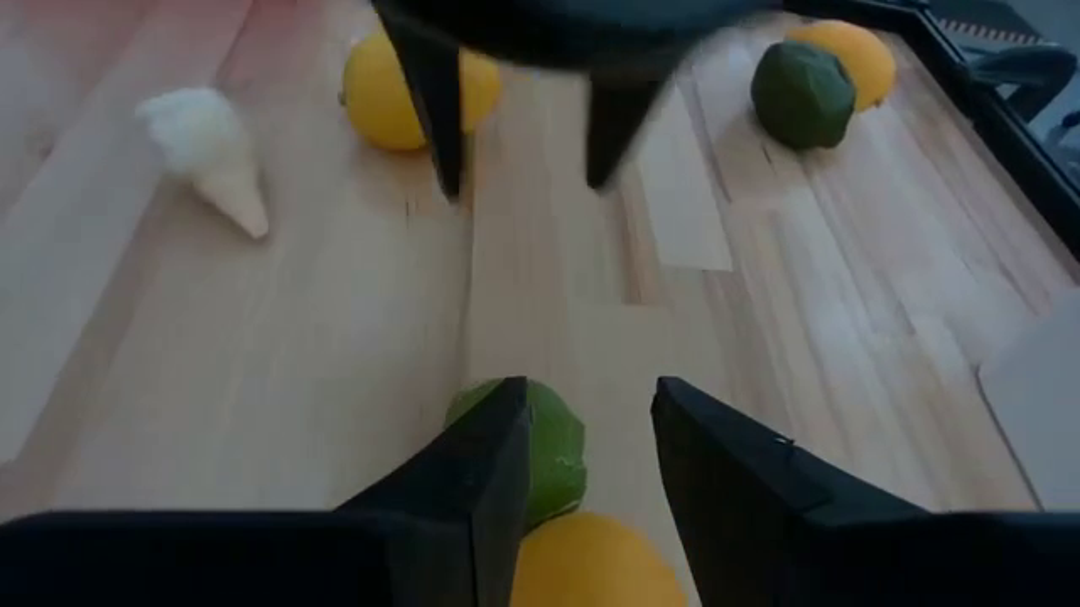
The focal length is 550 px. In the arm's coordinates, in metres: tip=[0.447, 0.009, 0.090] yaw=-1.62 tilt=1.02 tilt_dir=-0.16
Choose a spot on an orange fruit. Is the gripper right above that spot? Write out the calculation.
Orange fruit: at (581, 570)
Going straight down, the gripper lands at: (546, 499)
Offset right in the image ≈ 0.007 m
Offset up in the image ≈ -0.022 m
Image right, in the arm's axes = (cos(yaw), sin(yaw)) = (cos(-1.62), sin(-1.62)) = (-0.049, -0.999)
Image up, in the arm's axes = (-sin(yaw), cos(yaw)) = (0.999, -0.049)
Move = offset right × image right + offset up × image up = 0.007 × (-0.049, -0.999) + (-0.022) × (0.999, -0.049) = (-0.022, -0.006) m
Goal = tip + move = (0.447, 0.009) + (-0.022, -0.006) = (0.425, 0.003) m
Distance to move = √((-0.022)² + (-0.006)²) = 0.023 m
Lined up (within 0.02 m)? 0.023 ≥ 0.02, so no
